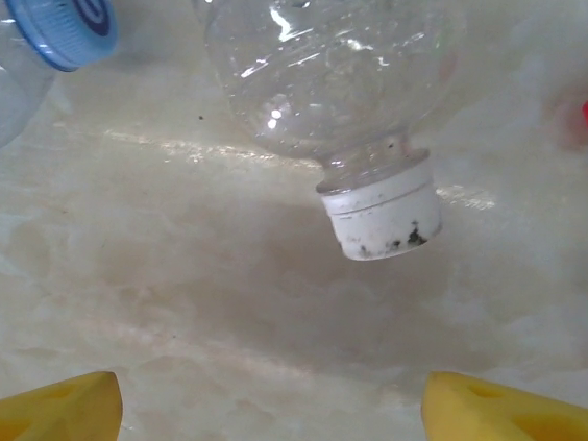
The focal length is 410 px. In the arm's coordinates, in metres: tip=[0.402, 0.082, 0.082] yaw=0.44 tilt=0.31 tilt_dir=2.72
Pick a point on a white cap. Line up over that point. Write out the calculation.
White cap: pixel (378, 217)
Where the gripper would land: (307, 289)
Gap right in the image ≈ 0.023 m
Gap up in the image ≈ 0.037 m
Image right, in the arm's axes = (cos(yaw), sin(yaw)) = (cos(0.44), sin(0.44)) = (0.905, 0.426)
Image up, in the arm's axes = (-sin(yaw), cos(yaw)) = (-0.426, 0.905)
Move = gap right × image right + gap up × image up = 0.023 × (0.905, 0.426) + 0.037 × (-0.426, 0.905) = (0.005, 0.043) m
New position = tip + move = (0.402, 0.082) + (0.005, 0.043) = (0.407, 0.125) m
Length of the move = √(0.005² + 0.043²) = 0.043 m
Lined up to begin with (within 0.02 m)? 0.043 ≥ 0.02, so no
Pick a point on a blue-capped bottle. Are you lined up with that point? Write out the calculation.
Blue-capped bottle: pixel (59, 20)
Where the gripper would land: (307, 289)
Gap right in the image ≈ -0.064 m
Gap up in the image ≈ 0.089 m
Image right, in the arm's axes = (cos(yaw), sin(yaw)) = (cos(0.44), sin(0.44)) = (0.905, 0.426)
Image up, in the arm's axes = (-sin(yaw), cos(yaw)) = (-0.426, 0.905)
Move = gap right × image right + gap up × image up = -0.064 × (0.905, 0.426) + 0.089 × (-0.426, 0.905) = (-0.096, 0.053) m
New position = tip + move = (0.402, 0.082) + (-0.096, 0.053) = (0.306, 0.135) m
Length of the move = √((-0.096)² + 0.053²) = 0.110 m
Lined up (within 0.02 m)? 0.110 ≥ 0.02, so no
